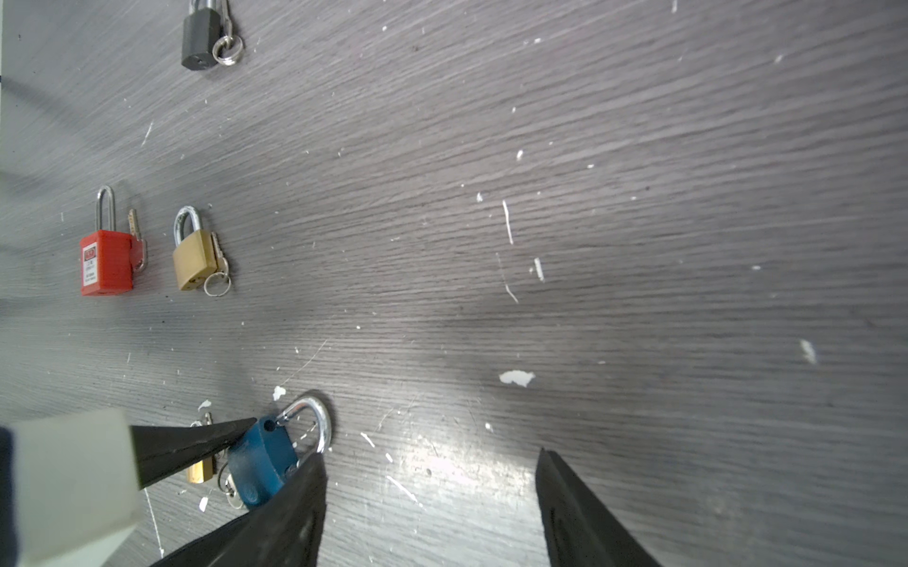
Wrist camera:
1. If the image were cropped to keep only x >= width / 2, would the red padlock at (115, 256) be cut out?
yes
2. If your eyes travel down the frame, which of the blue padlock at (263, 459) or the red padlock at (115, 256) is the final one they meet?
the blue padlock
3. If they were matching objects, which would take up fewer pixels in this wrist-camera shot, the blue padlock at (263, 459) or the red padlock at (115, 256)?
the red padlock
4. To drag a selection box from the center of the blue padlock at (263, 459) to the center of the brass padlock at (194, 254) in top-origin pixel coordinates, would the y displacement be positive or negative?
negative
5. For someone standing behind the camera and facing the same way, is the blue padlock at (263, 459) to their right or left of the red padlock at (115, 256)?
right
